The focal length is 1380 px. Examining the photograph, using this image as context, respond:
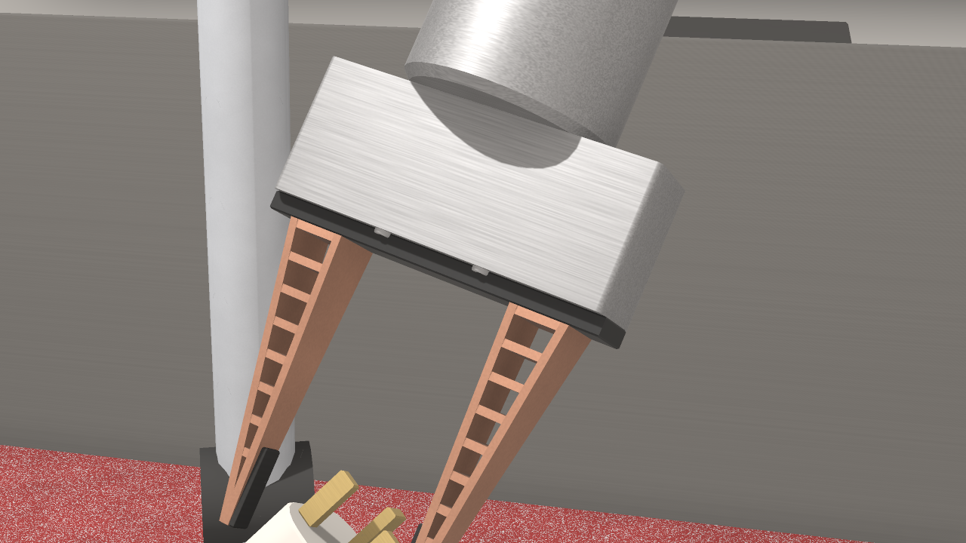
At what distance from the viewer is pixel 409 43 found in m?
1.23

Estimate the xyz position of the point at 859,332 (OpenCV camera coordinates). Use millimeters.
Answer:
(326, 53, 1202)

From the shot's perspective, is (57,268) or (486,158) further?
(57,268)

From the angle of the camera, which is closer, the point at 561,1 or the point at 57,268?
the point at 561,1

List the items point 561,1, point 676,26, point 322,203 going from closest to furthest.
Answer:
point 561,1, point 322,203, point 676,26

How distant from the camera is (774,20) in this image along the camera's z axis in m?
2.26

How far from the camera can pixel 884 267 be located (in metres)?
1.18

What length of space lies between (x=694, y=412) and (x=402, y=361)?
277 mm

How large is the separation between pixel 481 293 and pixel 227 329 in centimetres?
44.8

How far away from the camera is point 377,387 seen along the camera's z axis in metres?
1.32

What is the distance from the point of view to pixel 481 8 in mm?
385

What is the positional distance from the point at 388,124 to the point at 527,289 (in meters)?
0.07

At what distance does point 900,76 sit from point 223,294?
617 millimetres

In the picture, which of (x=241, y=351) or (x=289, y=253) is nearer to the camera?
(x=289, y=253)

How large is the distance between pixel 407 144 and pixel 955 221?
2.823ft

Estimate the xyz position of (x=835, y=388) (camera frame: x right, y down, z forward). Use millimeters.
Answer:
(311, 103, 1219)

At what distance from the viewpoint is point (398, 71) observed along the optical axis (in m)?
1.24

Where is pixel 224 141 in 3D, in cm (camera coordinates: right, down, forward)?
(-14.5, -7.3, 77.4)

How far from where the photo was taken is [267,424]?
41.1 centimetres

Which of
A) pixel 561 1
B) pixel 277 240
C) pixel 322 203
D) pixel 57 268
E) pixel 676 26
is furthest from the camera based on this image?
pixel 676 26

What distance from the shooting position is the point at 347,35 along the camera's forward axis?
1.24 meters

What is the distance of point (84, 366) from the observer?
54.79 inches

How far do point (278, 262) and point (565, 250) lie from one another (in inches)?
17.92
